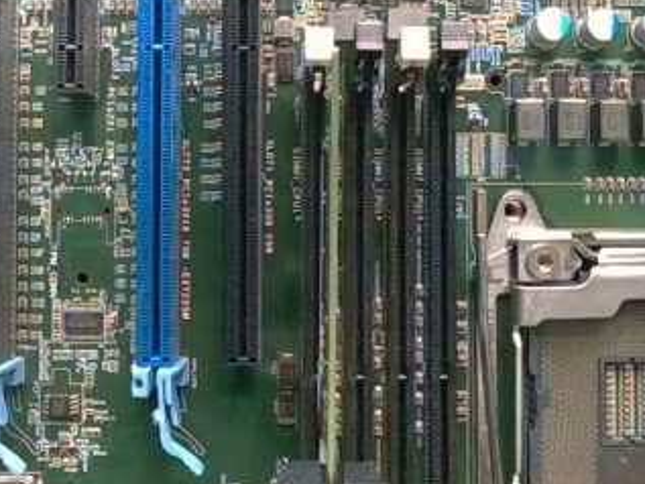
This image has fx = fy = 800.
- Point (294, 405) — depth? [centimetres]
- Point (294, 405) has a depth from the camera of 20.1 centimetres.
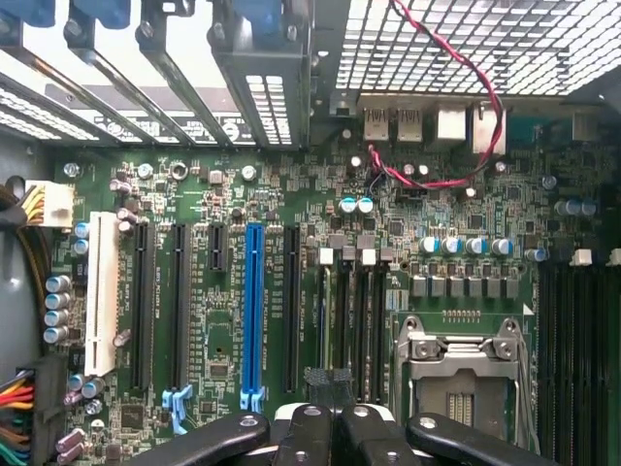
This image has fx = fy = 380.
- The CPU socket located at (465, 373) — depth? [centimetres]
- The CPU socket located at (465, 373) has a depth from the camera of 21.0 centimetres.
